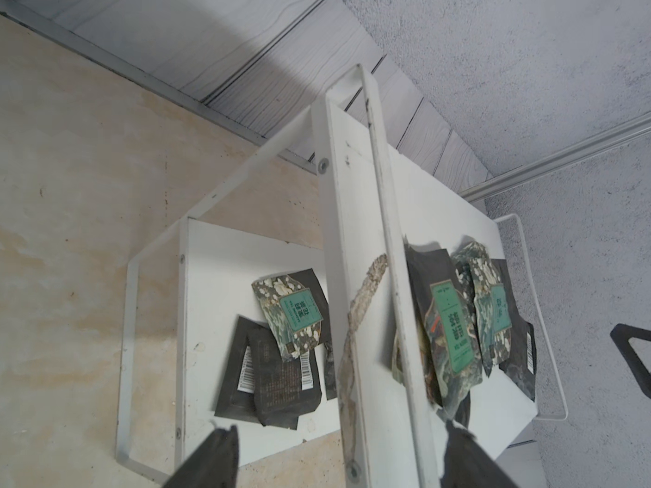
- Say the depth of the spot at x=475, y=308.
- ~21.9 centimetres
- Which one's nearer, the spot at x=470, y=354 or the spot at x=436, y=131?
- The spot at x=470, y=354
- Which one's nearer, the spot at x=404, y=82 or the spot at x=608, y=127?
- The spot at x=404, y=82
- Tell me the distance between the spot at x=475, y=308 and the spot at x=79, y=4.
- ~48.7 centimetres
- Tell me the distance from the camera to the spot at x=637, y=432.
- ~57.9 centimetres
